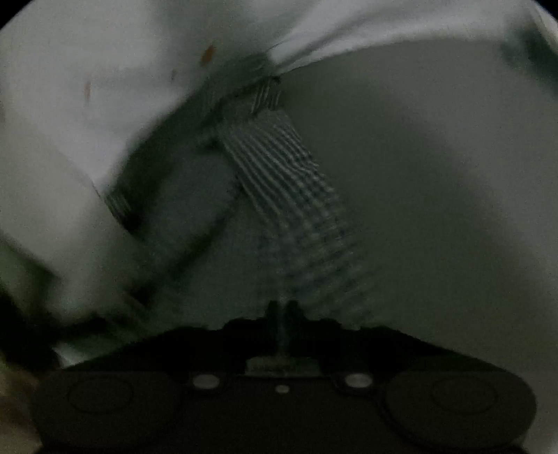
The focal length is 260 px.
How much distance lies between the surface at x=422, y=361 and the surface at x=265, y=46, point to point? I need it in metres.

Roughly 0.663m

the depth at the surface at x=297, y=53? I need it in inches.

Roughly 19.7in

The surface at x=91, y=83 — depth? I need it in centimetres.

Roughly 50.5cm

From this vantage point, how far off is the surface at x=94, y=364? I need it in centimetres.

Roughly 5.5cm

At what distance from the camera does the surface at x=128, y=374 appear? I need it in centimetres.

Roughly 5.2cm

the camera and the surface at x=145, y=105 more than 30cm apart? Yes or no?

Yes

